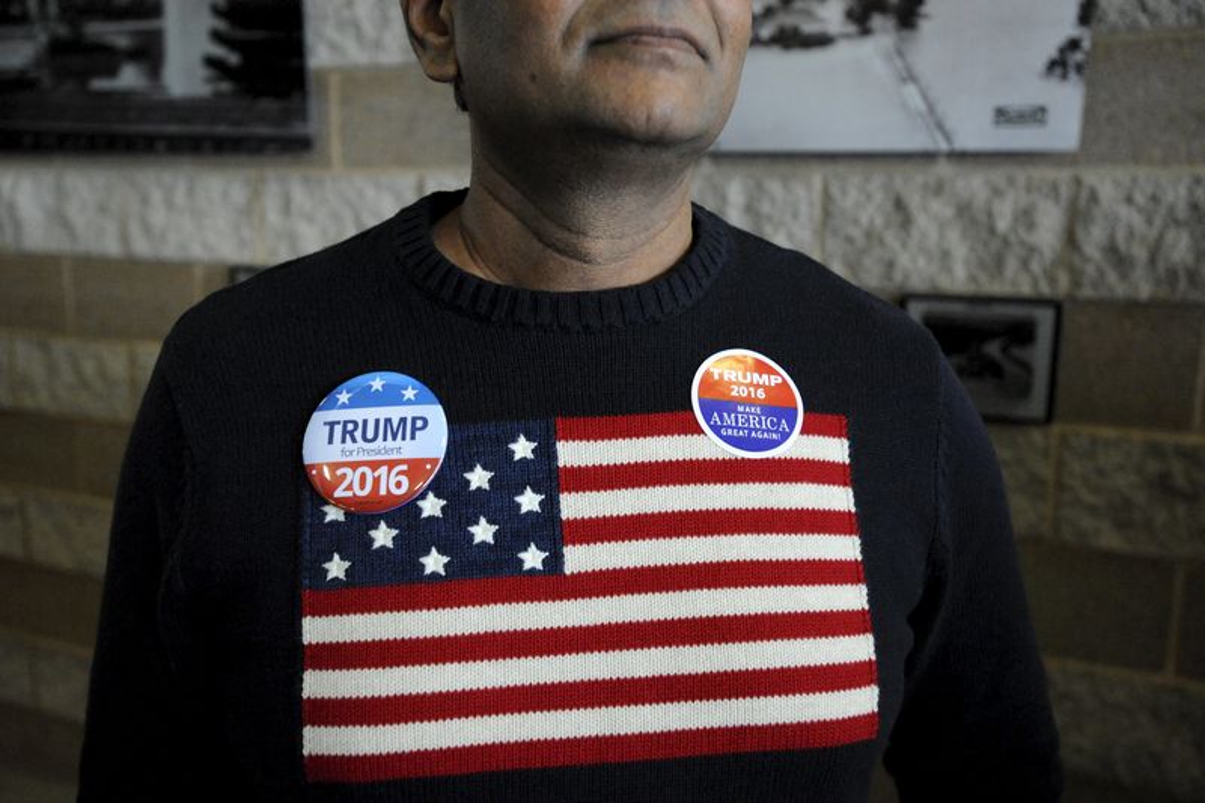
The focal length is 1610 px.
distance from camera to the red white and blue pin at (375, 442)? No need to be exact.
0.82 metres
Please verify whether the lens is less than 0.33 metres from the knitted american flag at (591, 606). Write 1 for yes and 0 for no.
0
